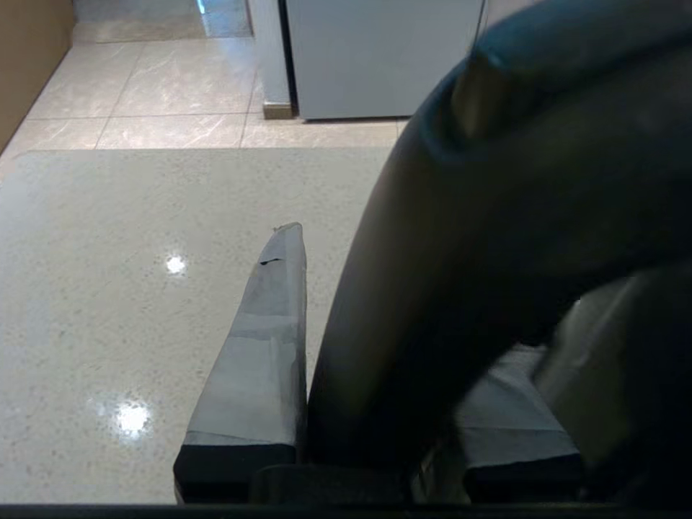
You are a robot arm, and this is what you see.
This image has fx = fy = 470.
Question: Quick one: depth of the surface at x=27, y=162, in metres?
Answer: 0.517 metres.

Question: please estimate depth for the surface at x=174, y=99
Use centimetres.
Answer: 200.6 centimetres.

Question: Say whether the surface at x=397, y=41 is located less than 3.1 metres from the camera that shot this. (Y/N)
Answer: Y.

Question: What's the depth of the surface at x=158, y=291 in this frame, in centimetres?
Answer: 41.3 centimetres.

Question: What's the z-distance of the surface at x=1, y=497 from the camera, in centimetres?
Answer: 30.8 centimetres.

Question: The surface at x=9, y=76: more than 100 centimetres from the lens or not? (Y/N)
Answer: Y.

